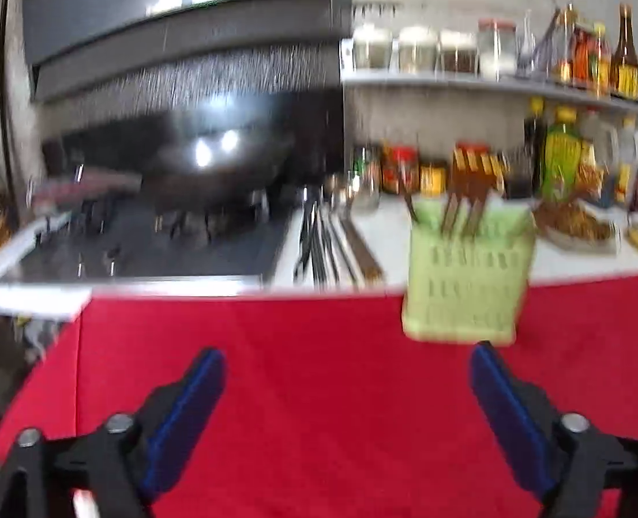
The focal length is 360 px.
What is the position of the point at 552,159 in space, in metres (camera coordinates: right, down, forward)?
(0.580, -0.253, 0.726)

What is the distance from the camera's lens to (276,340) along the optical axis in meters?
0.413

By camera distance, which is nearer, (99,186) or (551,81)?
(99,186)

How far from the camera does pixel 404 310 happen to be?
1.361ft

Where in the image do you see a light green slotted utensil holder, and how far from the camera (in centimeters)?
(465, 276), 34.9 centimeters

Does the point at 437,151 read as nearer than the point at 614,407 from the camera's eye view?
No

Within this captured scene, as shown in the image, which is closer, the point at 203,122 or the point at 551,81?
the point at 551,81

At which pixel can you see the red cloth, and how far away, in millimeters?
(323,423), 307 millimeters

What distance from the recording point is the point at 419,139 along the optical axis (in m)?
0.796

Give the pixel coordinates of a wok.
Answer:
(220, 164)

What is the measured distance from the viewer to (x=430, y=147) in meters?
0.804

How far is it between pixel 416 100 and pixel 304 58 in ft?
0.909

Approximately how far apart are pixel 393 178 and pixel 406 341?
19.13 inches

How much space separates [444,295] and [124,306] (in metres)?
0.454

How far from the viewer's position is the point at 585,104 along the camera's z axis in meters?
0.654

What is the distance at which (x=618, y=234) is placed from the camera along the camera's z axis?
0.579 m

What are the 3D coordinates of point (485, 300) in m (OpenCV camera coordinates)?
(0.182, 0.046, 0.358)

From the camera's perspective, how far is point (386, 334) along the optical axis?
0.407m

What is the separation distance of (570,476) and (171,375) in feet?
1.304

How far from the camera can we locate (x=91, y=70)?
69.7 centimetres

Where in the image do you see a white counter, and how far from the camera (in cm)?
[393,245], 60.7 cm
